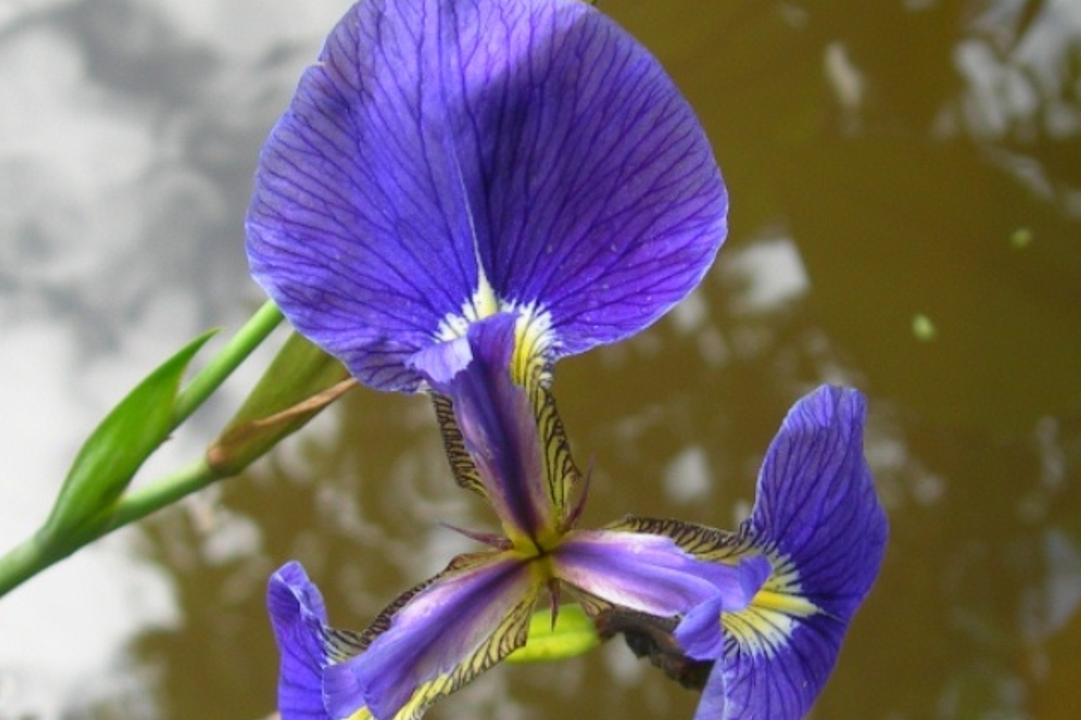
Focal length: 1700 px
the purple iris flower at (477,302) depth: 13.7 cm.
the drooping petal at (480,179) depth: 13.1 cm.
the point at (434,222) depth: 13.2 cm.
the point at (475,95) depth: 12.7 cm.
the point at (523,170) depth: 13.1 cm.
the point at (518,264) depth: 13.5 cm.
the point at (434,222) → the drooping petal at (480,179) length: 0.5 cm.
